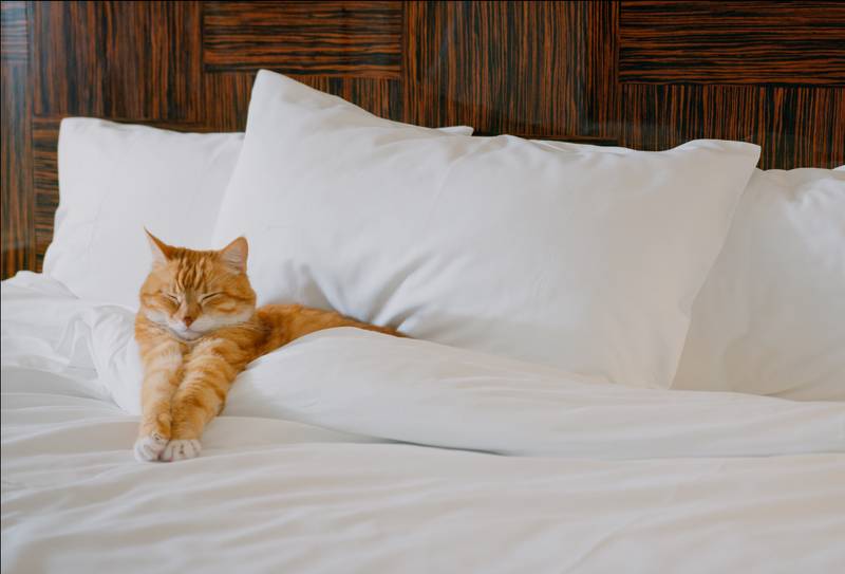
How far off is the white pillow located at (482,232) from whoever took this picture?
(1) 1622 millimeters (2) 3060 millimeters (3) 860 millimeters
1
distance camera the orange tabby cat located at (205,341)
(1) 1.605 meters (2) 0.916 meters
1
